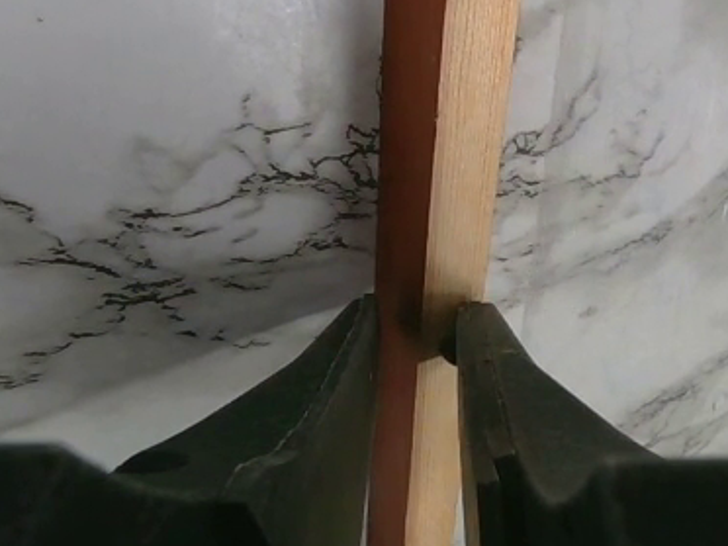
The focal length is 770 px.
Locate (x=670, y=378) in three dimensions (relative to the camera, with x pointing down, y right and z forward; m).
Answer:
(0.035, 0.100, 0.243)

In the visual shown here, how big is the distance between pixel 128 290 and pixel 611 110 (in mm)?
107

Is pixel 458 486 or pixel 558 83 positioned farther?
pixel 458 486

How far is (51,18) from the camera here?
0.353ft

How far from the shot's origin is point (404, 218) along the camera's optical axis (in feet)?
0.462

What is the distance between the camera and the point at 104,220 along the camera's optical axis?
127mm

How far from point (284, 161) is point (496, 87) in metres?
0.039

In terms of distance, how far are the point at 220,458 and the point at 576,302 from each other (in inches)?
5.37

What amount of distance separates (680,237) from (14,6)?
0.550ft

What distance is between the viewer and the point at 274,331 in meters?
0.155

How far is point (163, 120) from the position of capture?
0.122 m

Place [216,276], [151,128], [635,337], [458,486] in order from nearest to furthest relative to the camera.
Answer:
1. [151,128]
2. [216,276]
3. [458,486]
4. [635,337]

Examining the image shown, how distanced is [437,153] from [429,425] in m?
0.063

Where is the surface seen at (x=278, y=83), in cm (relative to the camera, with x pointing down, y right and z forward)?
(-3.1, -1.4, 12.7)

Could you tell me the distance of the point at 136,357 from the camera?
0.473 ft

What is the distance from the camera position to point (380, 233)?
15.0 cm

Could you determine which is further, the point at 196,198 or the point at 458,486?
the point at 458,486

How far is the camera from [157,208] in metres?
0.130

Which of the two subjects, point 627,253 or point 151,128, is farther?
point 627,253

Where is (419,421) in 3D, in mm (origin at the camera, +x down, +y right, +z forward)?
(31, 12, 162)

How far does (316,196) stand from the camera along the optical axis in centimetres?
14.2

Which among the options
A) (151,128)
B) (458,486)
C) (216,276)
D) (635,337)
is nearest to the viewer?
(151,128)

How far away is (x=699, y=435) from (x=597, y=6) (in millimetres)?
189
